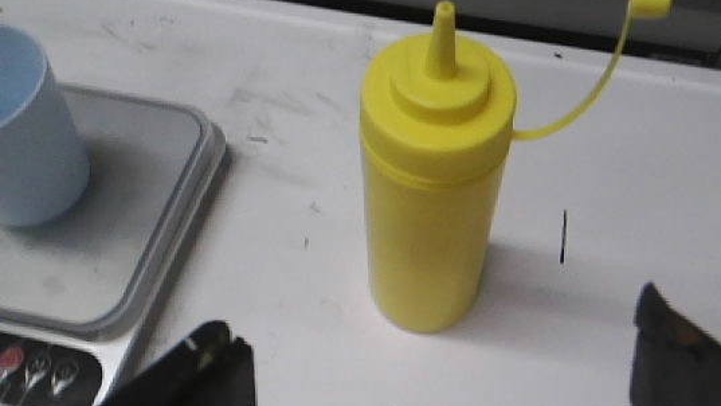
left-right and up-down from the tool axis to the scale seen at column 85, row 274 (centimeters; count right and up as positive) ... -17.8, -9.3
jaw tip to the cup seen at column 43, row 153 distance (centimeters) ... 27.6
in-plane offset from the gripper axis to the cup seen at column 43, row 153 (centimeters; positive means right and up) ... -18.6, -2.8
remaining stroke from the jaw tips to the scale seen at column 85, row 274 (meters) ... 0.202
